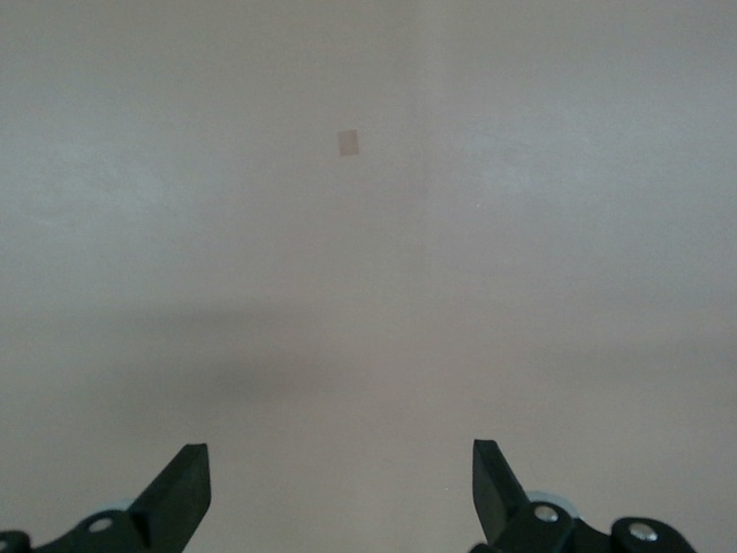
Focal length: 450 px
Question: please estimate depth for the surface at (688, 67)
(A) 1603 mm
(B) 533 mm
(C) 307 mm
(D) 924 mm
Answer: B

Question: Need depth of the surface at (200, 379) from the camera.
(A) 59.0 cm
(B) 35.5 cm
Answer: A

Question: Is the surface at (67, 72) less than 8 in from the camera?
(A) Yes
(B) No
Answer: B

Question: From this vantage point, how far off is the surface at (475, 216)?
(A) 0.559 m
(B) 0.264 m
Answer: A

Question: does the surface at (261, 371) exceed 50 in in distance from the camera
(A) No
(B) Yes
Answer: A

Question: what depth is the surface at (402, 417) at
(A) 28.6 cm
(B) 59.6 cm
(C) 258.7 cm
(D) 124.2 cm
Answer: B

